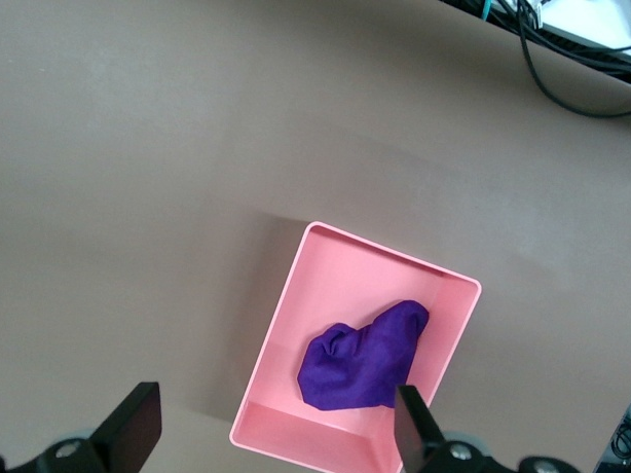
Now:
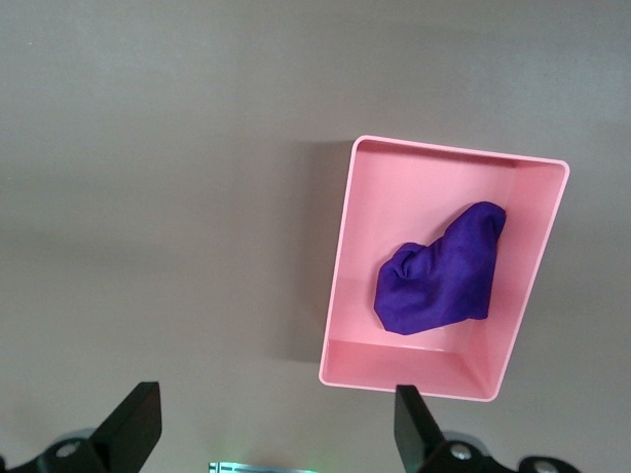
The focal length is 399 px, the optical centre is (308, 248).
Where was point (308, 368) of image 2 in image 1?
[221, 425]
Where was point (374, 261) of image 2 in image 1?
[306, 334]
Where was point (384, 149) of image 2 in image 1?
[334, 236]
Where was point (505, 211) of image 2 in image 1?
[428, 312]
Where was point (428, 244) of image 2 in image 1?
[357, 328]
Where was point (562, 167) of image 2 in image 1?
[476, 285]
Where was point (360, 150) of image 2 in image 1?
[313, 232]
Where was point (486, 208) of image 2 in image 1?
[413, 306]
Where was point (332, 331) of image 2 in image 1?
[252, 393]
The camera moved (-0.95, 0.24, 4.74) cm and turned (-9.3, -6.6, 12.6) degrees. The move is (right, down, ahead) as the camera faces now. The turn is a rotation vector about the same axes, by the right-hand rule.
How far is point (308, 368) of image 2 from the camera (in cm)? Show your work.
Match in image 1: (221, 425)
Lens distortion: small
Without the rotation = (221, 425) rotated by (9.3, 6.6, -12.6) degrees = (302, 359)
Parallax in y = 359 − 368 = -9 px, too small to triangulate
Depth by eye ≈ 63.8 cm
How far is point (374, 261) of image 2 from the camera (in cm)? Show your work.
Match in image 1: (306, 334)
Lens distortion: small
Without the rotation = (306, 334) rotated by (9.3, 6.6, -12.6) degrees = (363, 262)
Parallax in x = 363 − 374 = -11 px
Pixels from centre = 363 − 308 = 55 px
Depth = (focal length × move right − pixels from centre × move ahead) / parallax = (399 × (-0.95) − 55 × 4.74) / (-11) = (-379.05 − 260.7) / (-11) = -639.75 / (-11) = 58.2 cm
